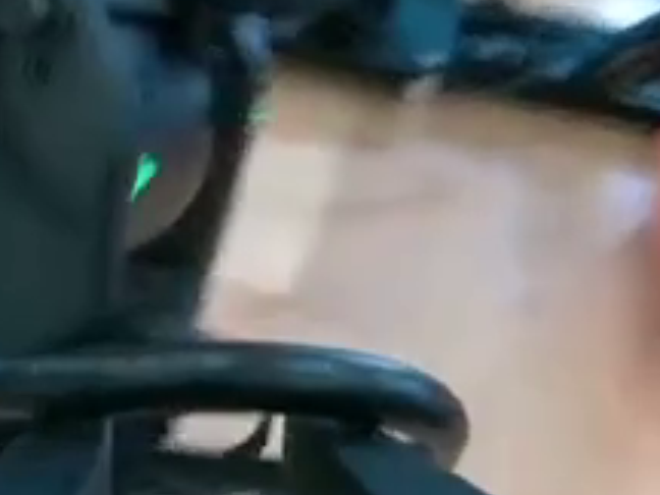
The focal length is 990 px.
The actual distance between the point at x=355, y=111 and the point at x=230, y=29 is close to 13.9 inches.
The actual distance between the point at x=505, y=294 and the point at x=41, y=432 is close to 15.3 inches.
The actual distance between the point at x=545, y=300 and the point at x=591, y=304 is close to 0.8 inches.
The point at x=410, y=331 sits 17.3 inches from the camera.
